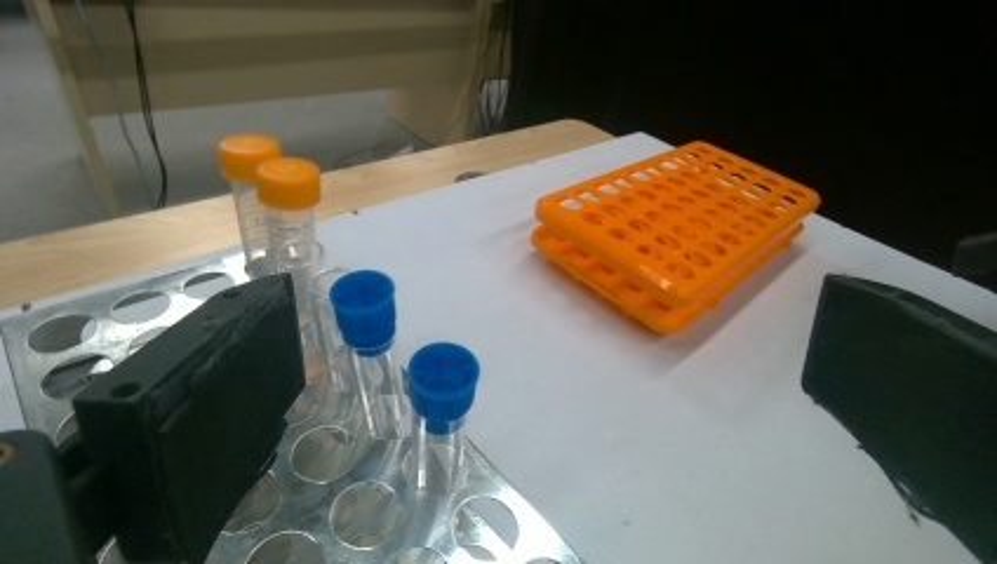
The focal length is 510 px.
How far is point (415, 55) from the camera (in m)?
1.665
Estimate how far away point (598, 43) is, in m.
1.346
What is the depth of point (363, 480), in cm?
14.6
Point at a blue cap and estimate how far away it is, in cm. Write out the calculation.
Pixel: (360, 292)
Edges: (362, 271), (362, 353)
Span in the image = 353 - 271 = 82 px
Actual span ~ 2.1 cm
Depth = focal length * actual span / span in the image = 510 * 2.1 / 82 = 13.1 cm
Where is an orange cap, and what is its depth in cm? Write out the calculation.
Pixel: (248, 149)
Edges: (219, 157), (278, 157)
Span in the image = 278 - 219 = 59 px
Actual span ~ 2.0 cm
Depth = focal length * actual span / span in the image = 510 * 2.0 / 59 = 17.3 cm
